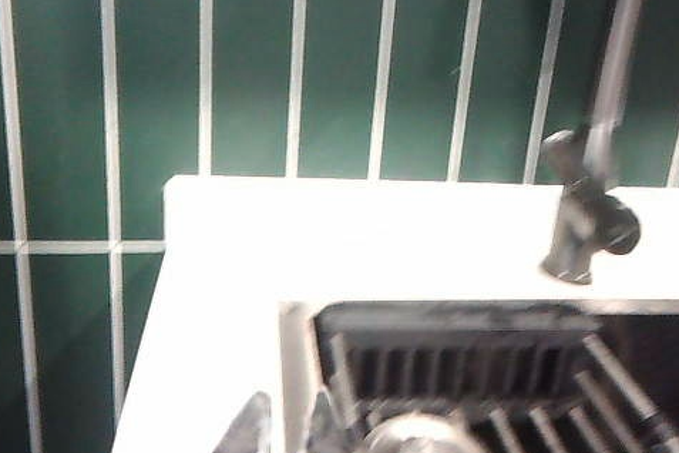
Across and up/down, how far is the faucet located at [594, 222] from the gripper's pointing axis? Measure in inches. Right: 7.4 in, down: 8.0 in
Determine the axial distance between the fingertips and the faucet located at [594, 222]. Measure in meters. 0.342 m
